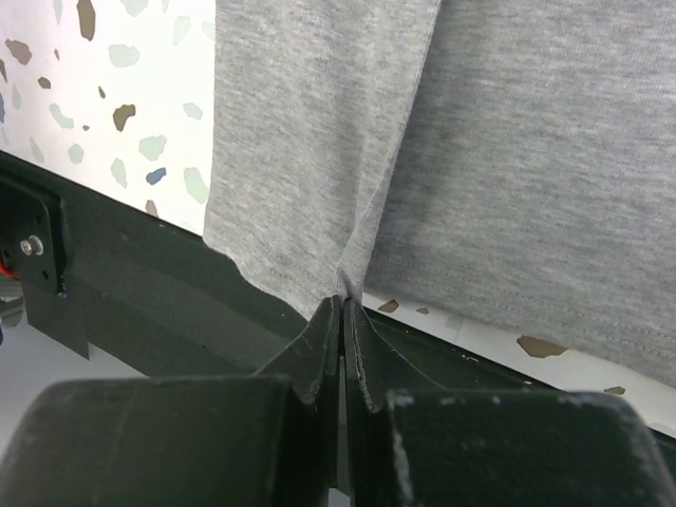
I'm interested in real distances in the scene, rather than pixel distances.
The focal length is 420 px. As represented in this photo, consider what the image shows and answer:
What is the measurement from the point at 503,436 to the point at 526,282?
133 mm

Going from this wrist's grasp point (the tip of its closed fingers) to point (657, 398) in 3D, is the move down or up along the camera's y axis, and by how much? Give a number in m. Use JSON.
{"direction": "down", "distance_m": 0.032}

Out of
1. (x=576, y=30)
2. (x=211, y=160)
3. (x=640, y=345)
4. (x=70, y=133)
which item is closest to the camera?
(x=576, y=30)

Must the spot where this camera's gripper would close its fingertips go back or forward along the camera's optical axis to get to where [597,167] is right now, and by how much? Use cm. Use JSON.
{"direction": "back", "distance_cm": 1.9}

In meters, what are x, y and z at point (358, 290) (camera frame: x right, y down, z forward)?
(0.005, 0.012, 0.158)

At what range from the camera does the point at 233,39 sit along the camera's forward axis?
6.61 inches

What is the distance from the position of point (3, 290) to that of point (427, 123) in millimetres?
342

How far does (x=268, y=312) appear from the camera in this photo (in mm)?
207

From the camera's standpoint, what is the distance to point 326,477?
0.065 metres

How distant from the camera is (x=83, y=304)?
0.896ft

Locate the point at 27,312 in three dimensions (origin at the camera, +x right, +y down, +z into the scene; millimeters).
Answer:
(-239, 39, 308)

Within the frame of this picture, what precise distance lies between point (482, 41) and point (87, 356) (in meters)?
0.311

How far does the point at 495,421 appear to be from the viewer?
0.031m

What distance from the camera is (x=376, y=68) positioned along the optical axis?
14.8cm

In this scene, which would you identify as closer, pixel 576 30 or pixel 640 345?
pixel 576 30

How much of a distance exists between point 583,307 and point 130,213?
0.225 m

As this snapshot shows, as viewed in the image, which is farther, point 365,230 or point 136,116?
point 136,116

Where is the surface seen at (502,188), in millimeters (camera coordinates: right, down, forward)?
(54, -25, 144)

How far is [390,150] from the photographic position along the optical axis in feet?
0.506

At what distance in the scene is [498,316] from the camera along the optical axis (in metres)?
0.160

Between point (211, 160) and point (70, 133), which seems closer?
point (211, 160)

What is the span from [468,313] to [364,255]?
47 mm

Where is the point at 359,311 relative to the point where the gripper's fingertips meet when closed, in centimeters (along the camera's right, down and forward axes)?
(0.5, -0.2, -2.0)

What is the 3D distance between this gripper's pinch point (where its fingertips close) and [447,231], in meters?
0.050

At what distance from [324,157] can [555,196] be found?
85 millimetres

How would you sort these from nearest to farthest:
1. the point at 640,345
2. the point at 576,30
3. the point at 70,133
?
the point at 576,30 < the point at 640,345 < the point at 70,133

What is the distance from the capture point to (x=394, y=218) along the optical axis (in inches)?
6.47
